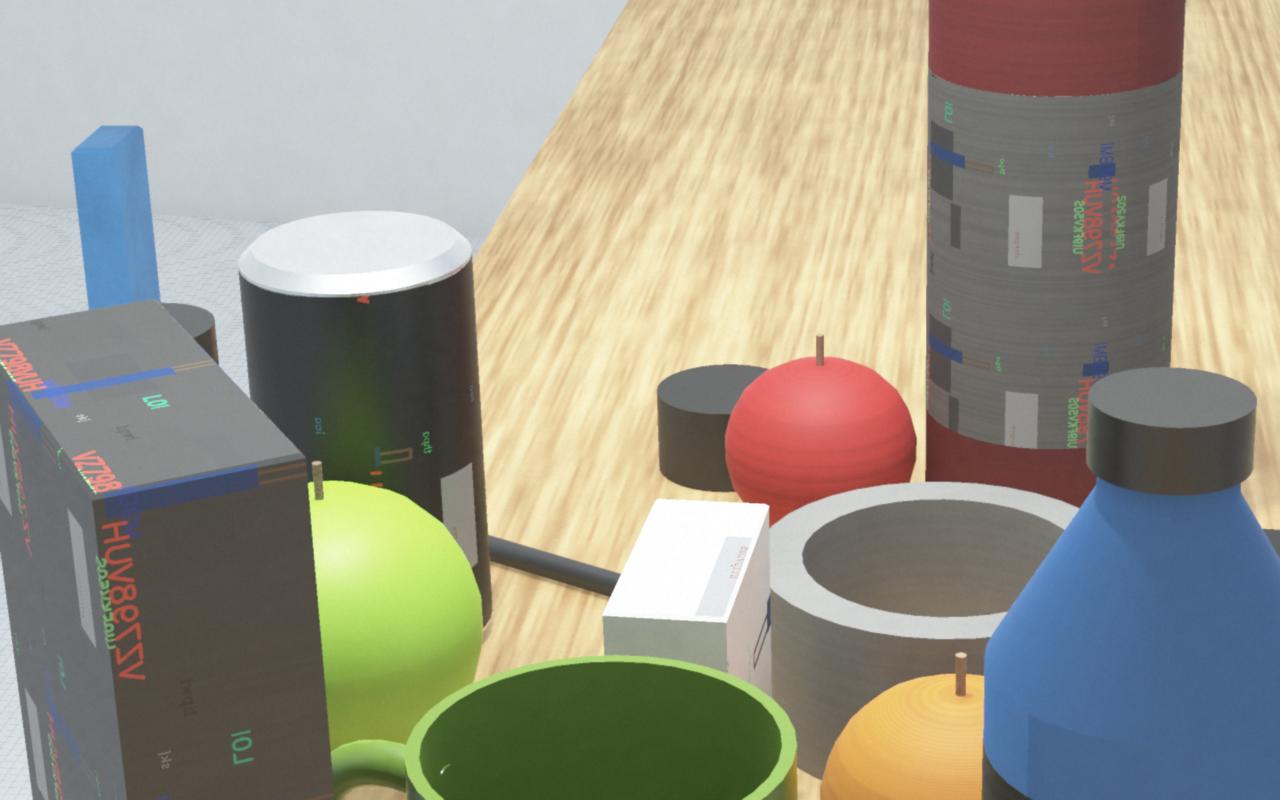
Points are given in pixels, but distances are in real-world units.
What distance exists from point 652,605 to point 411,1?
2.777m

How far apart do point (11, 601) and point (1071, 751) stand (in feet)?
0.677

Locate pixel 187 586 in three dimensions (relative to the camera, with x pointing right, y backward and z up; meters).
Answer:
(-0.075, -0.447, -0.031)

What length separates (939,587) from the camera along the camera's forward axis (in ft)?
2.544

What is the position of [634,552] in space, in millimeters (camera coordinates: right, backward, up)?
(-1, -656, -37)

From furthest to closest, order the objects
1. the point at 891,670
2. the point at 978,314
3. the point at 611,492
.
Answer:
the point at 611,492 > the point at 978,314 > the point at 891,670

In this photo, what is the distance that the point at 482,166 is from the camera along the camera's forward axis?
3.387 meters

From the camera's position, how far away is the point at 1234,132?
1.272 m

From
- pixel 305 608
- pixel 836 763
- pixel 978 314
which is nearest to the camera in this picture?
pixel 305 608

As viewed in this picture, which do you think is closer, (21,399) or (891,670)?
(21,399)

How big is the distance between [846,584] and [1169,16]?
0.624 feet

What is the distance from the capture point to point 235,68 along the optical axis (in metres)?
3.449

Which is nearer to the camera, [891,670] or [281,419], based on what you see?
[891,670]

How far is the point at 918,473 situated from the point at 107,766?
478 mm

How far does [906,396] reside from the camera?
38.21 inches

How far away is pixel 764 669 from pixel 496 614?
15.0cm

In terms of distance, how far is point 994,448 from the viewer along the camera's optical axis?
2.702 feet

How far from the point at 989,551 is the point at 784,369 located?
11.0 cm

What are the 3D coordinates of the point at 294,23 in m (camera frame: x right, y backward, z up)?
(-0.436, -3.399, 0.475)

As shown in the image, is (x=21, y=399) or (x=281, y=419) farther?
(x=281, y=419)

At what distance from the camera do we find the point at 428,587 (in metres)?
0.698

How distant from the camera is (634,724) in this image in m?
0.595

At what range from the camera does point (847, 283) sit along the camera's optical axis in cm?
108.8
